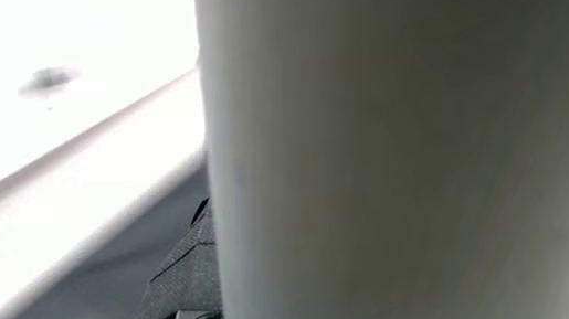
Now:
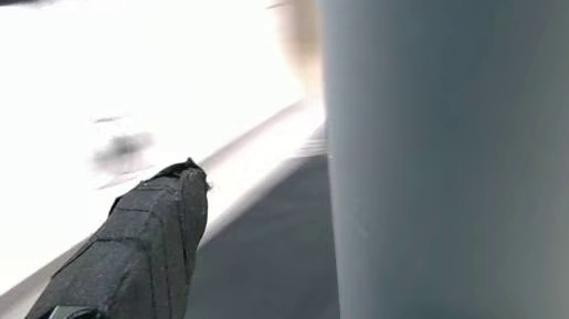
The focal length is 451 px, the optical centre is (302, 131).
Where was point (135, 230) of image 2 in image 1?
on the gripper
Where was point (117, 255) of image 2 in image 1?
on the gripper
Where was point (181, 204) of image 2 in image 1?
on the gripper
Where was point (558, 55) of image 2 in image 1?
out of view
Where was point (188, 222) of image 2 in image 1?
on the gripper
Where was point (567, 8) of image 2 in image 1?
out of view
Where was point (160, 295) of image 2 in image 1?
on the gripper
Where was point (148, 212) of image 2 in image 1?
on the gripper
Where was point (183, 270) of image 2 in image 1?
on the gripper
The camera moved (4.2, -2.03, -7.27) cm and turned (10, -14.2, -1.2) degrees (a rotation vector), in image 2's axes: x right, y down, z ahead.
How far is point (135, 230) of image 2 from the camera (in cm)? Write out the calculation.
In image 1: it moves with the camera, so can't triangulate
Depth by eye ≈ 7.3 cm
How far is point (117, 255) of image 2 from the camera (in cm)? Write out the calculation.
In image 1: it moves with the camera, so can't triangulate
Depth by eye ≈ 6.8 cm
